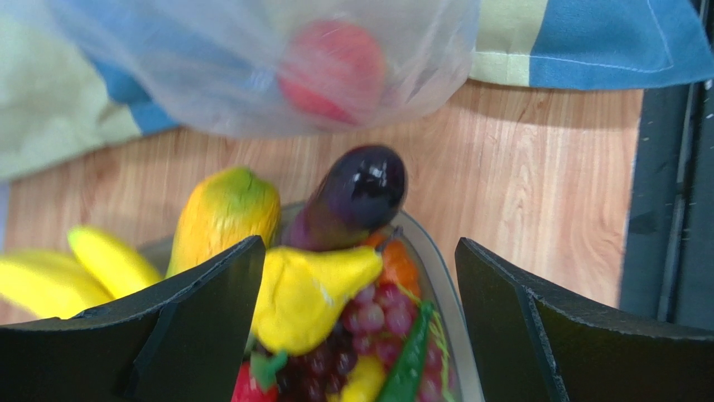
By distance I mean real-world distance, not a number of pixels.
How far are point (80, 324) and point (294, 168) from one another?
1.012 ft

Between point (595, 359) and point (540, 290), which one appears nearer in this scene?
point (595, 359)

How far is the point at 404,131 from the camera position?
336 mm

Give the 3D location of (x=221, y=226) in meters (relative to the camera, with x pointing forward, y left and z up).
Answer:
(0.224, 0.087, -0.014)

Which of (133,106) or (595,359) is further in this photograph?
(133,106)

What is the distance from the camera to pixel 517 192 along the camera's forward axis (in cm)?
30.8

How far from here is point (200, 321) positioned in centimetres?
9.2

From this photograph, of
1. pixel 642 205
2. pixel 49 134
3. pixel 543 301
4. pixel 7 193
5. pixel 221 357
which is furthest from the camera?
pixel 7 193

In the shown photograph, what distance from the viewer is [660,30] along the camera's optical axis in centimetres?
24.5

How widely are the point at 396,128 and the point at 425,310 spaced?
172 mm

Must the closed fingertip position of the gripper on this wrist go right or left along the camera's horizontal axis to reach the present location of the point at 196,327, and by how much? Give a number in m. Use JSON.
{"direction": "left", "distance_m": 0.040}

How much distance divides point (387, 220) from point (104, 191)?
1.317 ft

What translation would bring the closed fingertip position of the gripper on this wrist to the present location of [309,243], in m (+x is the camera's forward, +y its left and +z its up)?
(0.077, 0.032, -0.005)

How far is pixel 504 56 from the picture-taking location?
259 millimetres

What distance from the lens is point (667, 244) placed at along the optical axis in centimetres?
28.3

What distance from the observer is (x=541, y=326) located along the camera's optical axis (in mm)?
80

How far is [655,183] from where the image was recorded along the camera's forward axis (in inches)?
11.22

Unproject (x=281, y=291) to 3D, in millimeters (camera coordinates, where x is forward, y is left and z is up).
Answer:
(208, 46, -50)

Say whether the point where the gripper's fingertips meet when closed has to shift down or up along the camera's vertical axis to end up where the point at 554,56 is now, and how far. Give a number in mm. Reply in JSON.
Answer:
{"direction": "up", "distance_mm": 124}

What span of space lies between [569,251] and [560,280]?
2.5cm

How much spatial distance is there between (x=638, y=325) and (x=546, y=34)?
9.10 inches

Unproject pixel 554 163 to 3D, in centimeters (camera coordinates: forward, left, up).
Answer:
(30.1, -16.1, 3.4)

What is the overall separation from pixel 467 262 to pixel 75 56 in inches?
13.55

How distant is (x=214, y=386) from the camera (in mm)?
101

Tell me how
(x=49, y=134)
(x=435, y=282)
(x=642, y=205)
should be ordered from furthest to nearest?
(x=49, y=134) → (x=642, y=205) → (x=435, y=282)

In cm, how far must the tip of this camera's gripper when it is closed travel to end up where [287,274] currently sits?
8.0

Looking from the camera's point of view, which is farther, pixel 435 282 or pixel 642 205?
pixel 642 205
